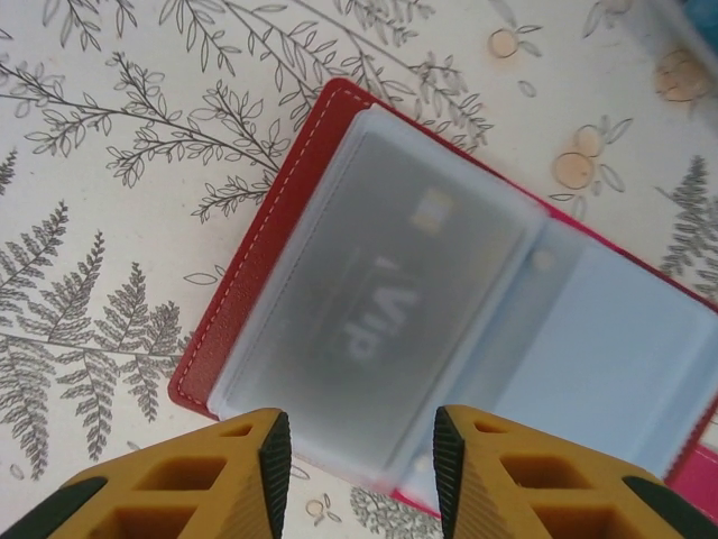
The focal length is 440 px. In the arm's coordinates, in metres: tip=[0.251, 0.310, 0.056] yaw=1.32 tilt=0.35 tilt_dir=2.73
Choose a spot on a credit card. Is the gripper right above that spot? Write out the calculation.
Credit card: pixel (359, 303)
Going straight down, the gripper lands at: (354, 369)
Gap right in the image ≈ 0.001 m
Gap up in the image ≈ 0.020 m
Image right, in the arm's axes = (cos(yaw), sin(yaw)) = (cos(1.32), sin(1.32)) = (0.248, 0.969)
Image up, in the arm's axes = (-sin(yaw), cos(yaw)) = (-0.969, 0.248)
Move = gap right * image right + gap up * image up = 0.001 * (0.248, 0.969) + 0.020 * (-0.969, 0.248) = (-0.019, 0.006) m
New position = tip + move = (0.251, 0.310) + (-0.019, 0.006) = (0.232, 0.316) m
Distance to move = sqrt((-0.019)^2 + 0.006^2) = 0.01992 m
Lined up (within 0.02 m)? 0.01992 < 0.02, so yes
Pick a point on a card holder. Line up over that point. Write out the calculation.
Card holder: pixel (585, 348)
Going straight down, the gripper lands at: (354, 369)
Gap right in the image ≈ 0.073 m
Gap up in the image ≈ 0.003 m
Image right, in the arm's axes = (cos(yaw), sin(yaw)) = (cos(1.32), sin(1.32)) = (0.248, 0.969)
Image up, in the arm's axes = (-sin(yaw), cos(yaw)) = (-0.969, 0.248)
Move = gap right * image right + gap up * image up = 0.073 * (0.248, 0.969) + 0.003 * (-0.969, 0.248) = (0.015, 0.071) m
New position = tip + move = (0.251, 0.310) + (0.015, 0.071) = (0.266, 0.381) m
Distance to move = sqrt(0.015^2 + 0.071^2) = 0.073 m
Lined up already (within 0.02 m)? 0.073 >= 0.02, so no
